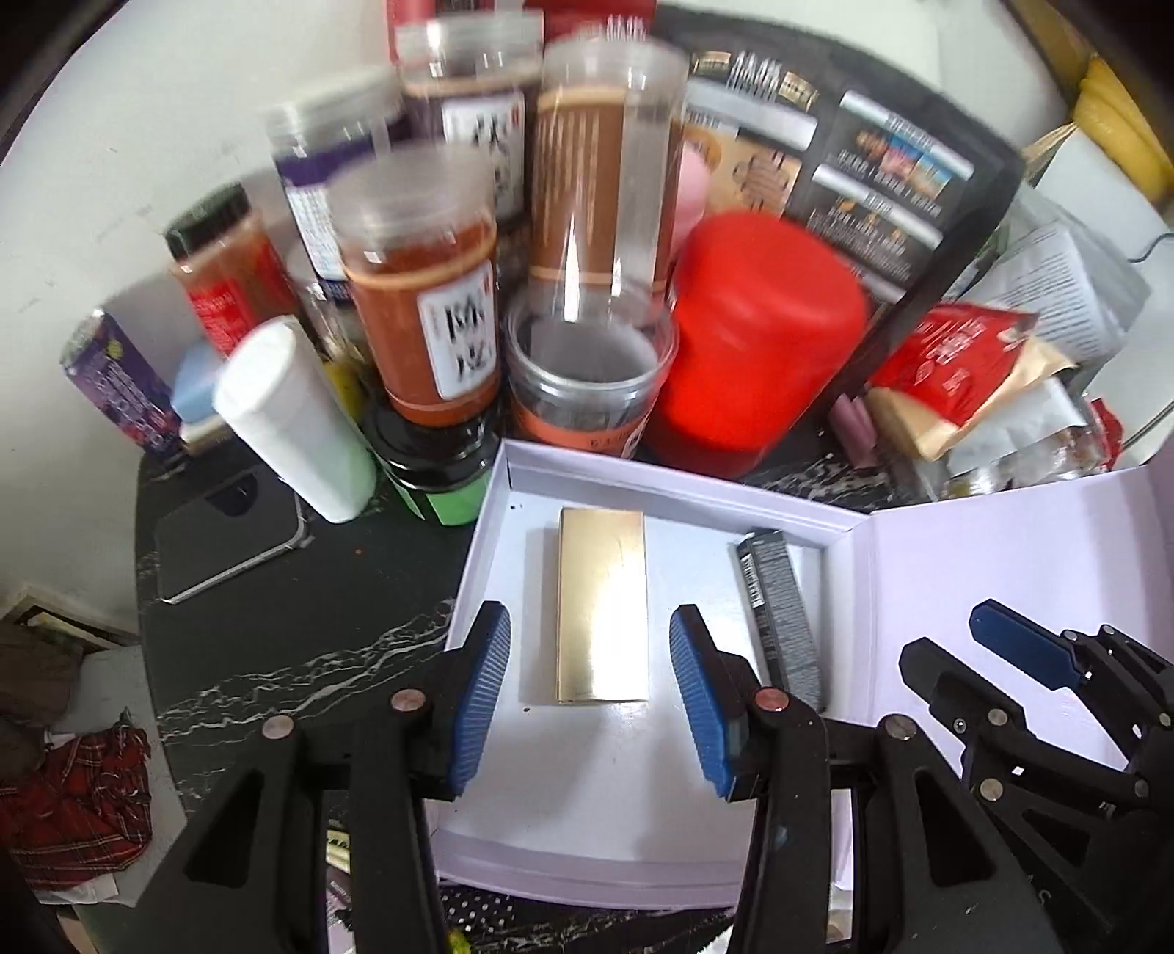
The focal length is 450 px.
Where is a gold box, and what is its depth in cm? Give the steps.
Location: (601, 544)
Opposite edges: (602, 510), (602, 701)
Span in the image = 701 − 510 = 191 px
Real span ≈ 9.7 cm
Distance from the camera = focal length × real span ÷ span in the image = 450 × 9.7 ÷ 191 = 22.9 cm
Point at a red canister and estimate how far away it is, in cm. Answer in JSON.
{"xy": [768, 310], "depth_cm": 16.8}
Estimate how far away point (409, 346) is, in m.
0.15
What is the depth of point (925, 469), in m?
0.28
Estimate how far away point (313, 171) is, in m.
0.12
